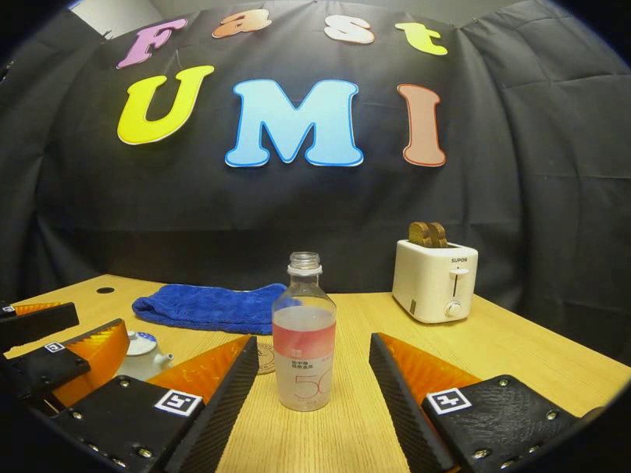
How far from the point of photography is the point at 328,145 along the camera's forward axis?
1.910 ft

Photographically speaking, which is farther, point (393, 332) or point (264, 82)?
point (264, 82)

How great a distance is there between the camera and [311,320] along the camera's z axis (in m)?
0.187

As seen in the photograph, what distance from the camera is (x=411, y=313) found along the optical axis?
1.454ft

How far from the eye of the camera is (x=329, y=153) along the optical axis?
0.585 meters

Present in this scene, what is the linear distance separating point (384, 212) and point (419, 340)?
14.22 inches

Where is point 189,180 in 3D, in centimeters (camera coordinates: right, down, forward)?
(-34.3, -17.1, 60.3)

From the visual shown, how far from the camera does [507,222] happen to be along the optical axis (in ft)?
1.955

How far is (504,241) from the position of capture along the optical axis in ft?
1.960

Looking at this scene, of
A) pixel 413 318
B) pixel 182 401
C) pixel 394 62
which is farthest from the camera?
pixel 394 62

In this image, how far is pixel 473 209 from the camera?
1.962ft

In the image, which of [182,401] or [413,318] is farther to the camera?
[413,318]

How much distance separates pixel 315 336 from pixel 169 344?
30.2 cm

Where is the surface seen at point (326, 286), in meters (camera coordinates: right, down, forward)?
(0.030, 0.146, 0.636)

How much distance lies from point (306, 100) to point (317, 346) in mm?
636

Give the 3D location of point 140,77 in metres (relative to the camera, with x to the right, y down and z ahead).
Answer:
(-0.639, -0.656, 0.556)

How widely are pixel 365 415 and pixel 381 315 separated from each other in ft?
0.980

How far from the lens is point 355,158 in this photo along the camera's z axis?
585 millimetres

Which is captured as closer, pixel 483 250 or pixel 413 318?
pixel 413 318

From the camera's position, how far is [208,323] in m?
0.396

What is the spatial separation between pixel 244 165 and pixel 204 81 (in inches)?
14.37

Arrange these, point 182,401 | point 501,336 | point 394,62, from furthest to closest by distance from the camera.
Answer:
point 394,62
point 501,336
point 182,401

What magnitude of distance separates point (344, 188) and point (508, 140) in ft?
1.961
